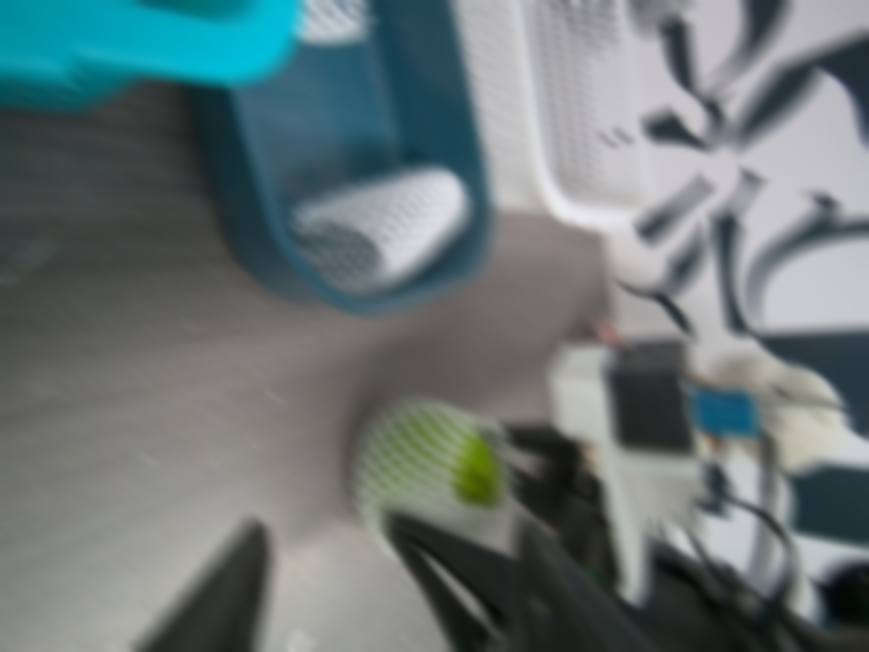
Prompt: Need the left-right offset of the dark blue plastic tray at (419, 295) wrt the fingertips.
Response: To line the gripper up with the dark blue plastic tray at (419, 295), it needs to move 0.018 meters to the right.

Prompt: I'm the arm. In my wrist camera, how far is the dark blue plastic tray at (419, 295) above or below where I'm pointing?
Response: The gripper's vertical error to the dark blue plastic tray at (419, 295), expressed in its own frame, is 0.013 meters up.

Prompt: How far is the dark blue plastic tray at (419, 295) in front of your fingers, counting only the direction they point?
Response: Along the gripper's pointing direction, the dark blue plastic tray at (419, 295) lies ahead of the fingertips by 0.120 meters.

